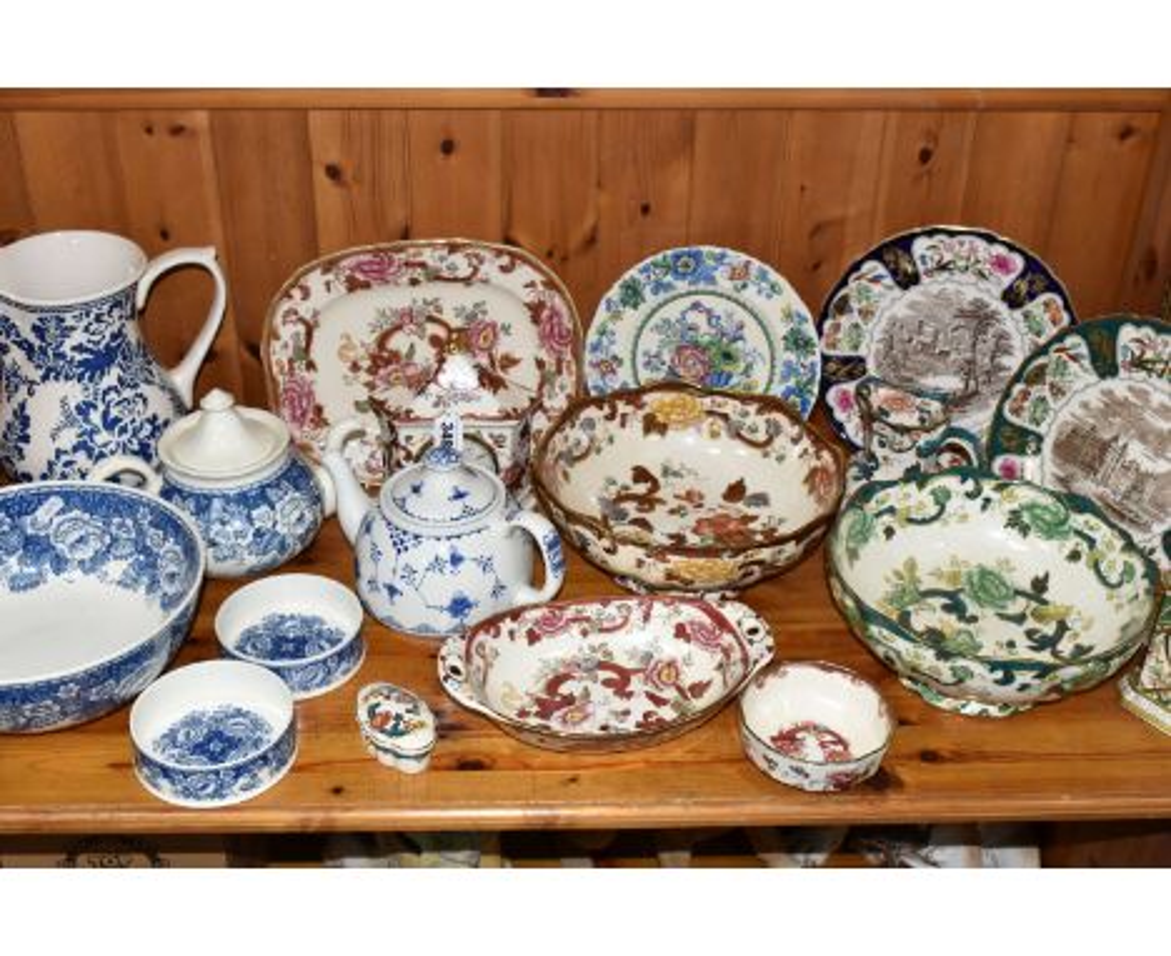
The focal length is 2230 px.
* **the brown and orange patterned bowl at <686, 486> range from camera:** 6.8 feet
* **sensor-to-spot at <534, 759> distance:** 6.0 feet
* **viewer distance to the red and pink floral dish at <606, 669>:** 6.3 feet
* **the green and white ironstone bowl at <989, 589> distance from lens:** 6.4 feet
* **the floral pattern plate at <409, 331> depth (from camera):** 6.9 feet
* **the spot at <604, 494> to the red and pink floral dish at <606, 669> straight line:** 0.7 feet
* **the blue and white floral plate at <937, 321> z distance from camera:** 6.9 feet
